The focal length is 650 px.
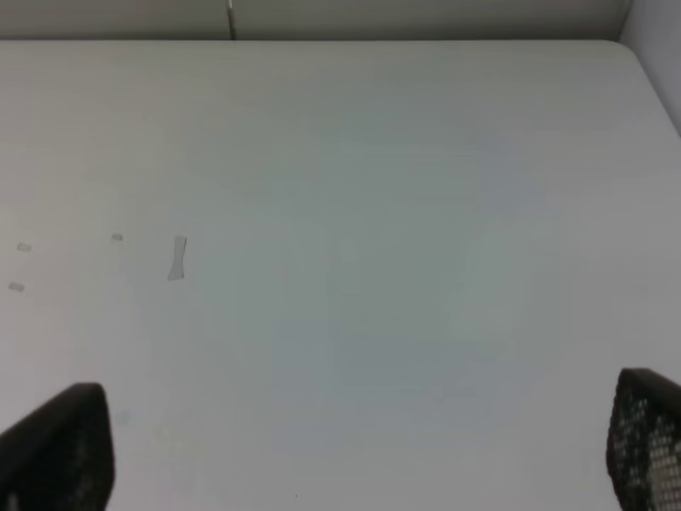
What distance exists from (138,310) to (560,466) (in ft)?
0.94

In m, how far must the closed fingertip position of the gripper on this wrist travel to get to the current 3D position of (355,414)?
0.29

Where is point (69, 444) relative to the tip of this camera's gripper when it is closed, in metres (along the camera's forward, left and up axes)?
(-0.016, 0.046, 0.000)

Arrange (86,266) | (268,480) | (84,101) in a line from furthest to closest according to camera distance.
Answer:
(84,101)
(86,266)
(268,480)

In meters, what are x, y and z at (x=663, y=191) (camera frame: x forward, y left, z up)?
(0.540, -0.264, 0.053)

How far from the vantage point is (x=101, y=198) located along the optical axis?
1.665ft

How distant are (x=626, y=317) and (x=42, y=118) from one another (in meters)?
0.49

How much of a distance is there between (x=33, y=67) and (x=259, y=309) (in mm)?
350

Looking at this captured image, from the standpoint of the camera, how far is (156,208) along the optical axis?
1.652 ft

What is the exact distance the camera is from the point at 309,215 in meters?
0.51

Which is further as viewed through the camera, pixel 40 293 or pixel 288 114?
pixel 288 114

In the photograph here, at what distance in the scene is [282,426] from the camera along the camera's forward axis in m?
0.40

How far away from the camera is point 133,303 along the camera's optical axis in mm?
447

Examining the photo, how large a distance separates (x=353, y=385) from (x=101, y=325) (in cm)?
17.3

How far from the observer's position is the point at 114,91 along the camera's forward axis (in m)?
0.59

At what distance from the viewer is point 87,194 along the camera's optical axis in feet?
1.67

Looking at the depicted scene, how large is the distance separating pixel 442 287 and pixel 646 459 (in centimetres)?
35.2

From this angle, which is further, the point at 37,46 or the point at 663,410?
the point at 37,46

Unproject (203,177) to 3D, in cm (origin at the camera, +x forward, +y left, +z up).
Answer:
(52.7, 11.3, 6.4)

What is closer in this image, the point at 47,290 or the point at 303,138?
the point at 47,290

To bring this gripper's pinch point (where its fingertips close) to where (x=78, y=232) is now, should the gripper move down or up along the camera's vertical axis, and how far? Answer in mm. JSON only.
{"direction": "up", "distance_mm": 47}

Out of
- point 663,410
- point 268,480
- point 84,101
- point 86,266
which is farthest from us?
point 84,101

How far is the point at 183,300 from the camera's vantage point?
45.0cm

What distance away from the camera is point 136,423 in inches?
15.46

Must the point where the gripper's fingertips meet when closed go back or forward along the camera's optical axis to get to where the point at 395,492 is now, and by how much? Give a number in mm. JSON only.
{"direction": "forward", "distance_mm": 252}

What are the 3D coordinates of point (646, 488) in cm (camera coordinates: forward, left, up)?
(11.5, -5.3, -4.1)
